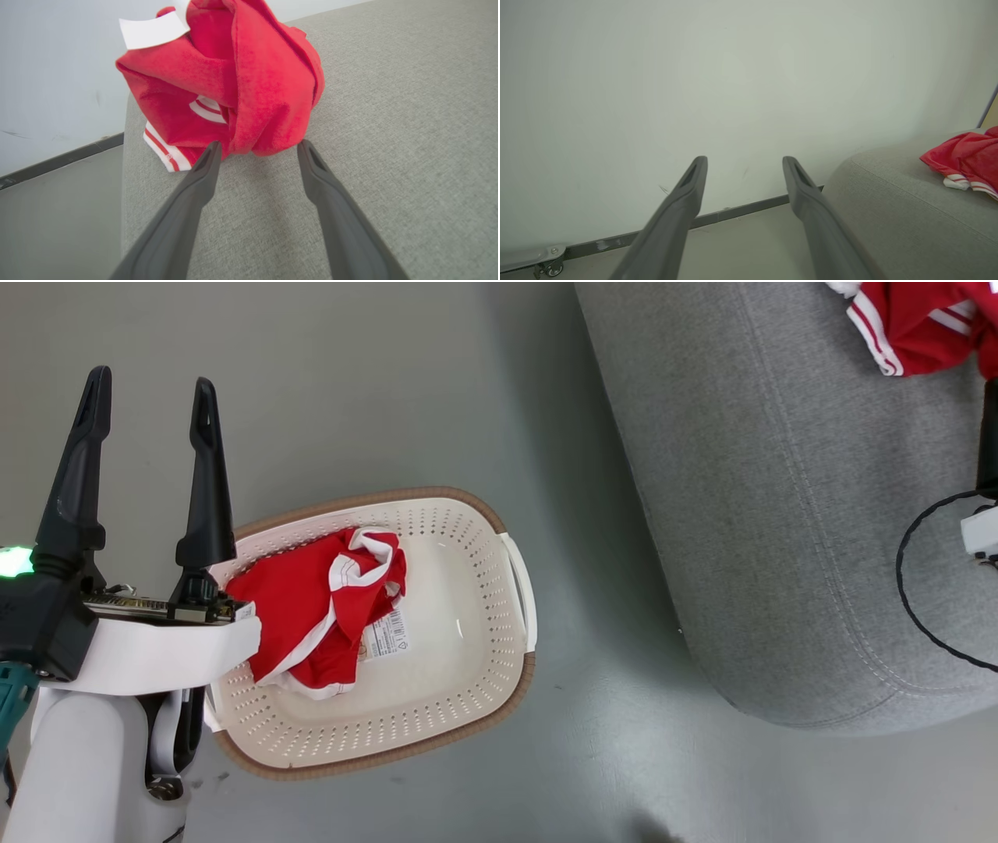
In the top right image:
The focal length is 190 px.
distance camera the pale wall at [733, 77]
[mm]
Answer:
Somewhere near 545 millimeters.
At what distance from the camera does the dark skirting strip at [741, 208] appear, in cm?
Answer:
Maybe 74.0 centimeters.
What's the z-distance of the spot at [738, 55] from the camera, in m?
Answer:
0.526 meters from the camera.
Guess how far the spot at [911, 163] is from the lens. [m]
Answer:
That's 0.416 meters.
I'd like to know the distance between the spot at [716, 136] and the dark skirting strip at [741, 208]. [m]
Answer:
I'd say 0.315 meters.
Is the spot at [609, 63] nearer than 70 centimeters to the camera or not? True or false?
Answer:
true
